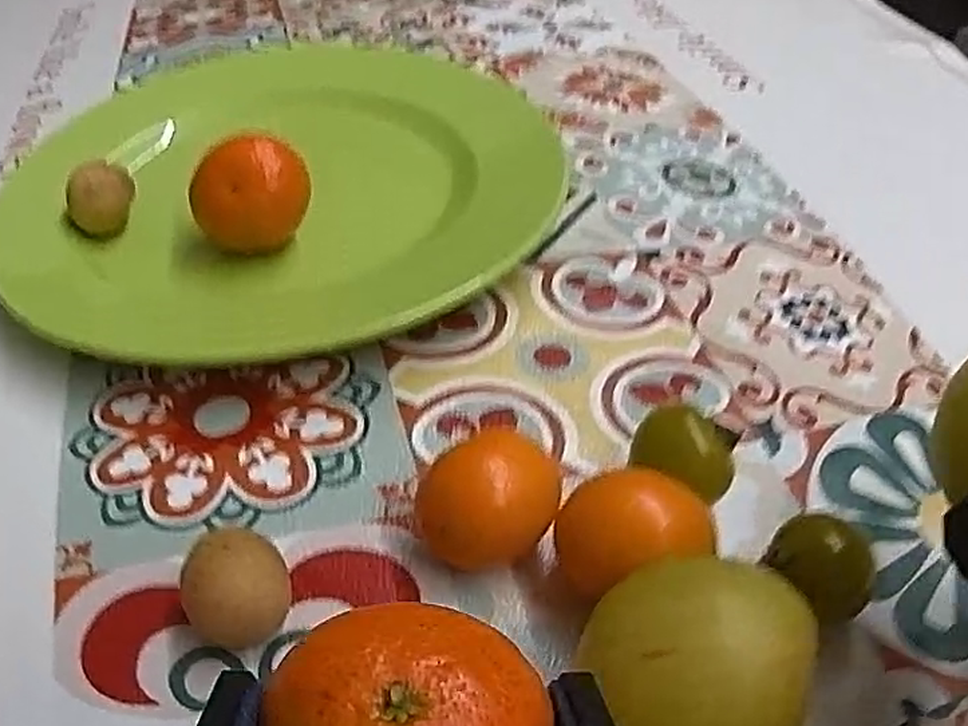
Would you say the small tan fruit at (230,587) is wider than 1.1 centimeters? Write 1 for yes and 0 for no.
1

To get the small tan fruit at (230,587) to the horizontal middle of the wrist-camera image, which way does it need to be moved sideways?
right

